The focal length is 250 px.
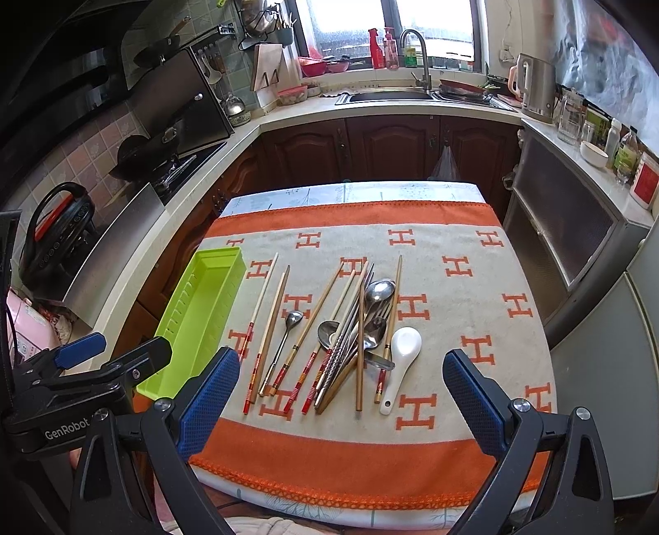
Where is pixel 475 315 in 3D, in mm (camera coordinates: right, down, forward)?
(195, 48, 327)

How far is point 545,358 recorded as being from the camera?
0.260 m

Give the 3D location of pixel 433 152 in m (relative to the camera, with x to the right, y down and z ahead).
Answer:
(0.375, -0.523, 0.875)

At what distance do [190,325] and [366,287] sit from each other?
315 millimetres

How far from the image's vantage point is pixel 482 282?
36.0 cm

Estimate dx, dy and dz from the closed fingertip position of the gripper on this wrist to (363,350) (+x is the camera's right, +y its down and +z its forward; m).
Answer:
(0.027, 0.048, 0.178)

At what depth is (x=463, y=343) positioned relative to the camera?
306 mm

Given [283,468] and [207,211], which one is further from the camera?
[207,211]

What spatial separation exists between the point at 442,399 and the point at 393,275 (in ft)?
0.671

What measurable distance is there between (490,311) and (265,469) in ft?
1.230

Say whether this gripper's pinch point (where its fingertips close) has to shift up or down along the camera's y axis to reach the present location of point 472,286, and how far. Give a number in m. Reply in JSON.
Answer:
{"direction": "up", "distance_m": 0.030}

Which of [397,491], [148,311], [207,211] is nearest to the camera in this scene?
[397,491]

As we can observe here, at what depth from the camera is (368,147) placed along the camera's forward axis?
0.905 m

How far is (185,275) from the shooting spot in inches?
16.37

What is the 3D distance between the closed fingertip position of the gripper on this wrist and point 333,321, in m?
0.219

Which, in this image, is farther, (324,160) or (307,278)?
(324,160)

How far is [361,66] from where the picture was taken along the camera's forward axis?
3.409ft

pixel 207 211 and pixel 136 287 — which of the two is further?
pixel 207 211

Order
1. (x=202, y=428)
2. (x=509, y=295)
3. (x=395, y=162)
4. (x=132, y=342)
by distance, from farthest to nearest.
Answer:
(x=395, y=162), (x=132, y=342), (x=509, y=295), (x=202, y=428)

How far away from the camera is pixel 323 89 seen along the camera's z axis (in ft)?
3.650

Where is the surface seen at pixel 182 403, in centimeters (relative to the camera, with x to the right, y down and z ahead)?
(-5.7, 4.4, 7.1)

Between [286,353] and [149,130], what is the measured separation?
1193mm

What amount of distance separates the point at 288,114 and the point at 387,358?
1005 millimetres

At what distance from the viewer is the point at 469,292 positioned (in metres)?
0.353

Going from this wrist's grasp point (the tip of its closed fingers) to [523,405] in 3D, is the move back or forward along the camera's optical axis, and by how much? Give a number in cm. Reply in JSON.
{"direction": "back", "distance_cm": 6.6}

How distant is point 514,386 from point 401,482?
0.605ft

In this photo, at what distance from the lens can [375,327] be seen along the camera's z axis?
327mm
